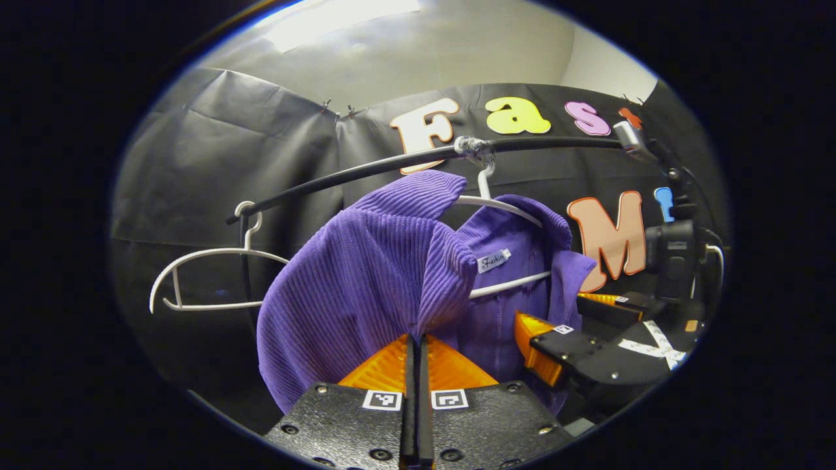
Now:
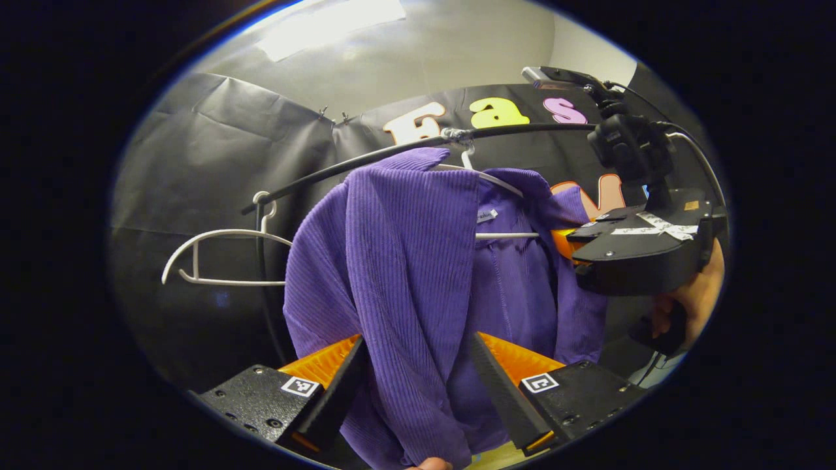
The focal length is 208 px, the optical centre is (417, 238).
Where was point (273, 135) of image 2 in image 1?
[269, 130]
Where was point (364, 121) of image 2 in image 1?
[370, 115]
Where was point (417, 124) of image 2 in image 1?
[427, 121]
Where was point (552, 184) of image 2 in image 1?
[571, 201]
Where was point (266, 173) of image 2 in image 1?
[258, 172]
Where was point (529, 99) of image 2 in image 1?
[550, 101]
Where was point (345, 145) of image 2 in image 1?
[348, 141]
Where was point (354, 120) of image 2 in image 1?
[360, 114]
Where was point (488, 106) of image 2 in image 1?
[506, 105]
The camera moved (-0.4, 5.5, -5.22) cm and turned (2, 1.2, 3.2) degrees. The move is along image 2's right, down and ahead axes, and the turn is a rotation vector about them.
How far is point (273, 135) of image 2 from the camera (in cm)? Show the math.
In image 1: (269, 130)
Lens distortion: too large to triangulate
Estimated depth ≈ 49.5 cm
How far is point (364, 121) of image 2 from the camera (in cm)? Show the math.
In image 1: (370, 115)
Lens distortion: too large to triangulate
Estimated depth ≈ 83.7 cm
